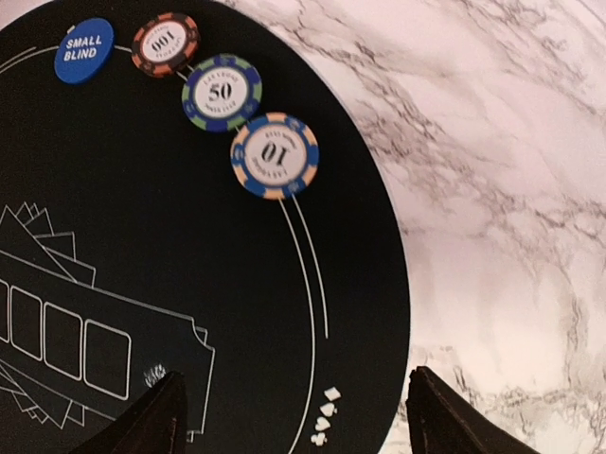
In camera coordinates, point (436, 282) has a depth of 6.5 inches.
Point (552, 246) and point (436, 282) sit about 3.6 inches from each other.
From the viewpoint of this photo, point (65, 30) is 6.4 inches away.
